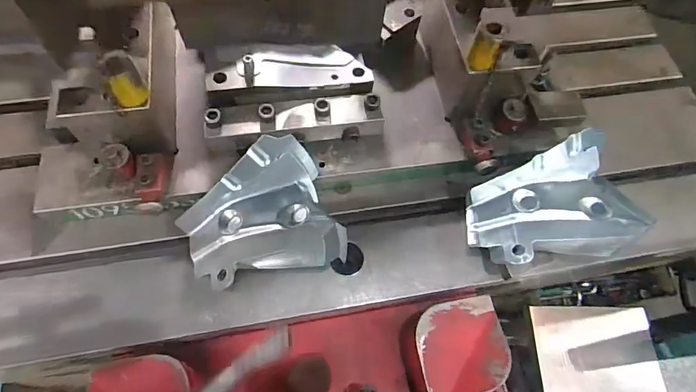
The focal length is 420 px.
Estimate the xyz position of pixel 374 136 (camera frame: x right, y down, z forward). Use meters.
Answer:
(0.041, -0.091, 0.642)

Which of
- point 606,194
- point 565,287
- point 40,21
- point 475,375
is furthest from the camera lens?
point 565,287

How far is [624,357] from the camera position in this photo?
0.808 metres

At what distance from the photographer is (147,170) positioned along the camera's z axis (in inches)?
22.88

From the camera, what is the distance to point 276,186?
579 mm

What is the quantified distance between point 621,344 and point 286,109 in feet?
2.527

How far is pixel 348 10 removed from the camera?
1.595ft

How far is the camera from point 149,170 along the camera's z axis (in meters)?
0.581

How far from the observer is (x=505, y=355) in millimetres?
549

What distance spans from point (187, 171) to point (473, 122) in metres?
0.433

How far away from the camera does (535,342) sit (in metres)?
0.798

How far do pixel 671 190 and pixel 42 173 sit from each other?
99.6cm

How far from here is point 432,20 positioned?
28.99 inches

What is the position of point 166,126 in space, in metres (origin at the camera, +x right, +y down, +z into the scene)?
(-0.264, -0.101, 0.609)

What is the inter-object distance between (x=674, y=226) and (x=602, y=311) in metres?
0.218

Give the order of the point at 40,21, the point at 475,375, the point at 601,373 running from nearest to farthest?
the point at 40,21 → the point at 475,375 → the point at 601,373

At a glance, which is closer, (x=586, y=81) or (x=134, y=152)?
(x=134, y=152)

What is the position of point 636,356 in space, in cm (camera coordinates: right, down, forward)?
(55.6, 30.9, 81.4)

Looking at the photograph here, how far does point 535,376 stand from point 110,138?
0.800 metres

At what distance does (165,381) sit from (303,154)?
33.0cm

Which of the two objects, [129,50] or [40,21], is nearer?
[40,21]

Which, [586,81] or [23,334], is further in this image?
[586,81]

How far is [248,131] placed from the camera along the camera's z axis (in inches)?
23.62
